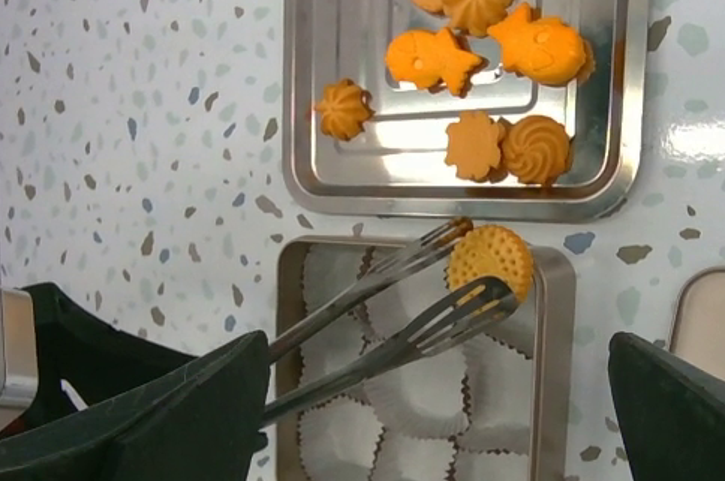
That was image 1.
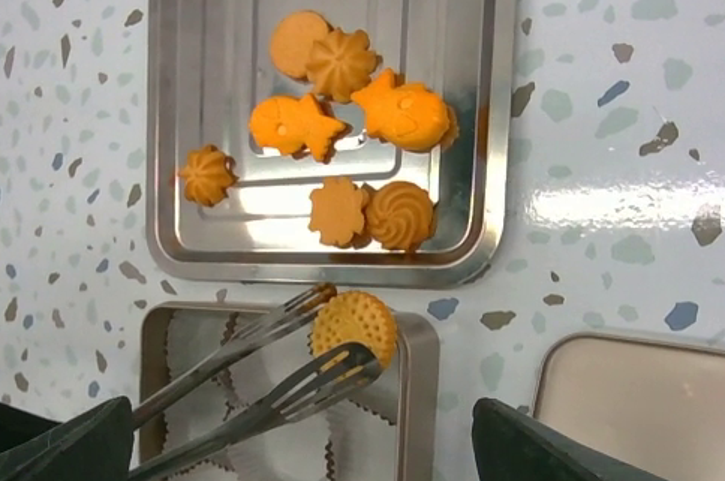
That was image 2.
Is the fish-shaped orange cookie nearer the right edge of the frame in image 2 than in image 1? no
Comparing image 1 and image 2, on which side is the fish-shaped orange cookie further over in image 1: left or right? right
